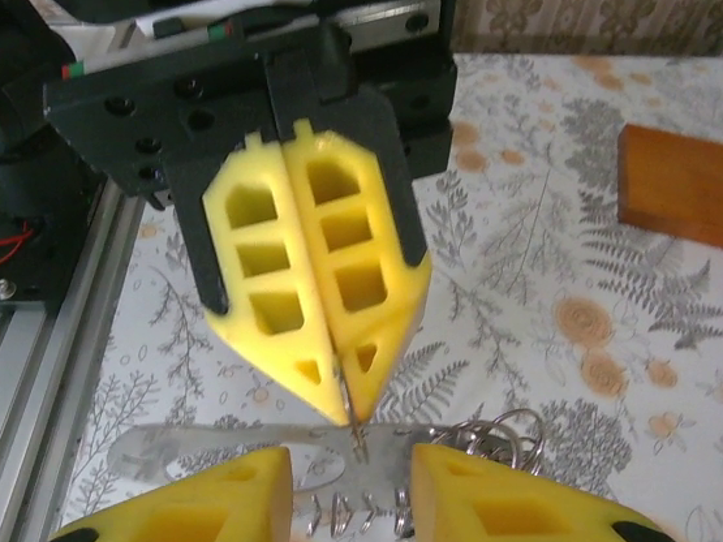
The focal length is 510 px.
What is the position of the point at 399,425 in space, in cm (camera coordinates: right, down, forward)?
(2.2, 9.1, 30.0)

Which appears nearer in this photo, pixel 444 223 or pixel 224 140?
pixel 224 140

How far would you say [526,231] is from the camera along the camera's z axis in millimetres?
407

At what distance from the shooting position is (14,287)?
1.092ft

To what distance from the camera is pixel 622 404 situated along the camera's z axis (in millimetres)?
318

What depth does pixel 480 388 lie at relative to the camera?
319 millimetres

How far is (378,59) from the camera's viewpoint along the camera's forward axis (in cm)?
13.5

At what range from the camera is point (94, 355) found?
0.322m

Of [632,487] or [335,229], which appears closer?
[335,229]

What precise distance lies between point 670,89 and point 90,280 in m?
0.597

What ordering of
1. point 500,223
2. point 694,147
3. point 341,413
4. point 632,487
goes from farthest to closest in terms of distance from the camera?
point 694,147 → point 500,223 → point 632,487 → point 341,413

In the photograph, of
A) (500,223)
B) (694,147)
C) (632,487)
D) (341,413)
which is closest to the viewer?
(341,413)

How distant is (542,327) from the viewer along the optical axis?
0.350m

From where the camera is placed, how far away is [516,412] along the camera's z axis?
1.015 feet

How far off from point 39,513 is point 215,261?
0.246m

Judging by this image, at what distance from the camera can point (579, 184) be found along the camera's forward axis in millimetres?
446

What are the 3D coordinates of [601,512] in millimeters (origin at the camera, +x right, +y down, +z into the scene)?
(31, 31, 66)

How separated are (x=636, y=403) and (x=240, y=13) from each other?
0.316 meters

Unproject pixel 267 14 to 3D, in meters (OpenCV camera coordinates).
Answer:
(-0.023, -0.063, 0.124)

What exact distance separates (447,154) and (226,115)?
0.076 m

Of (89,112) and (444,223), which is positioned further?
(444,223)

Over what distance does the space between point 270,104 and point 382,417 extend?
0.750 ft

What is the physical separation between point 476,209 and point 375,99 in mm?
321
